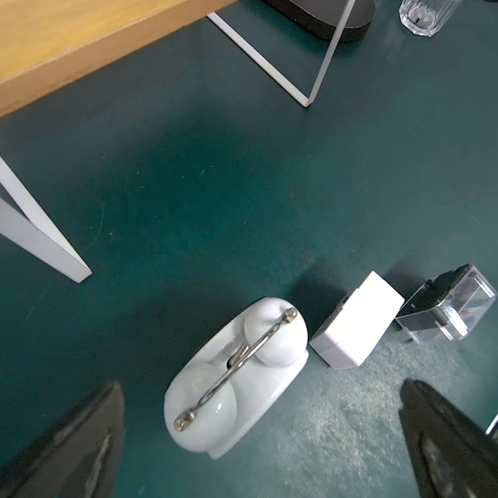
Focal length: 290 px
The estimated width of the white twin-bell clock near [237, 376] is 0.045m.
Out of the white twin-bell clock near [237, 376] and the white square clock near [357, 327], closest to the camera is the white twin-bell clock.
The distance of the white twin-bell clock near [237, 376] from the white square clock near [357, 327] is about 0.092m.
